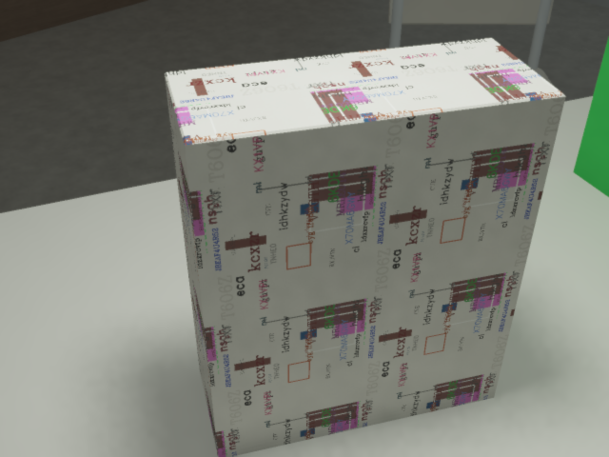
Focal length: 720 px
Looking through the camera, the spot at pixel column 379, row 342 is about 35cm away.
From the spot at pixel column 379, row 342 to the box at column 356, row 231 it is 7cm.
The distance between the lens and the box at column 356, row 231 is 31cm.
Looking through the camera, the spot at pixel column 151, row 127 is about 264cm away.
The segment joining the spot at pixel column 151, row 127 and the spot at pixel column 334, row 218 has a length of 244cm.
